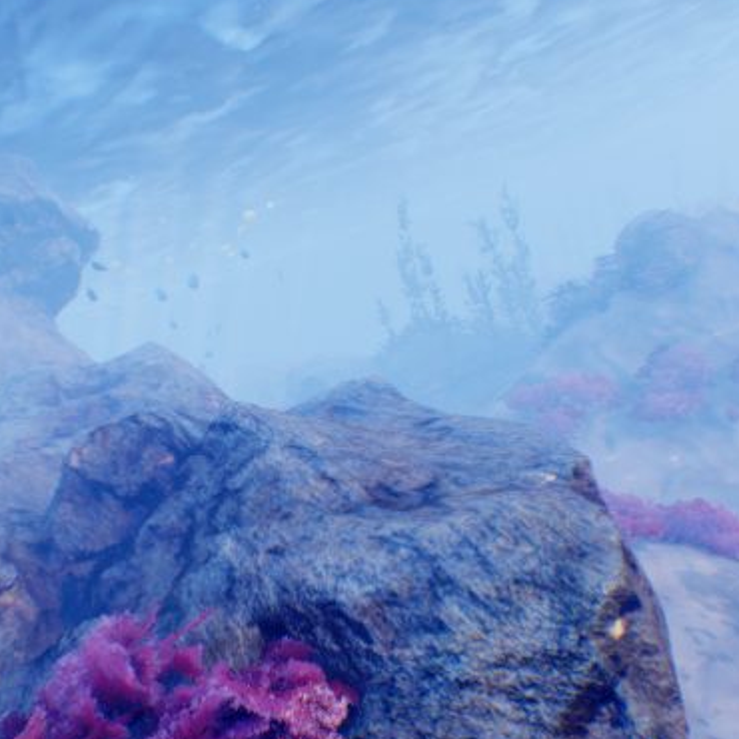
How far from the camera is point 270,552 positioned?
4.86 meters

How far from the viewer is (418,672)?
3837 mm

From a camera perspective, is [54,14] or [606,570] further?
[54,14]

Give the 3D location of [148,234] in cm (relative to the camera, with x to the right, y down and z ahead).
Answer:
(-1417, -844, 3947)

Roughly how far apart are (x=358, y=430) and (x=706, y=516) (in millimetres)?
5905

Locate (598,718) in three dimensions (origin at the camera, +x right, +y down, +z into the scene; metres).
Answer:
(1.27, 2.01, 3.77)

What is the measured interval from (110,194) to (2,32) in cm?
1513

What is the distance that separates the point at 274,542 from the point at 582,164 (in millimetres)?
86781

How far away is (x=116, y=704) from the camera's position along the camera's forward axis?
3.87 meters

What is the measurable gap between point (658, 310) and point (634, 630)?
1686cm

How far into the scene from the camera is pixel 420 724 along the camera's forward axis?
370 cm

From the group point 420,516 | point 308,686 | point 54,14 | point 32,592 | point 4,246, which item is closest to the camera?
point 308,686

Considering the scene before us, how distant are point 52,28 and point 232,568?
48.2ft

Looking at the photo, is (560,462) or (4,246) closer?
(560,462)

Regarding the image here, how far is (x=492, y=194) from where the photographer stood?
84960 millimetres

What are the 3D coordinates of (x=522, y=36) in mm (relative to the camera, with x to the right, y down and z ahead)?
(5592, -12770, 27168)

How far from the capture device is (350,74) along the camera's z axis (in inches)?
957

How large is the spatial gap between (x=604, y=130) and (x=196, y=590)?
6384 centimetres

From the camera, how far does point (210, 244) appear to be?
51216 millimetres

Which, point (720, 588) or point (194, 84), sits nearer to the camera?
point (720, 588)

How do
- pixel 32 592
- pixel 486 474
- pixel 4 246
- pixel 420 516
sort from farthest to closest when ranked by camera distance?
pixel 4 246
pixel 32 592
pixel 486 474
pixel 420 516

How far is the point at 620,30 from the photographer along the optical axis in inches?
1231

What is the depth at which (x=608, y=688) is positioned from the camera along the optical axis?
12.8ft
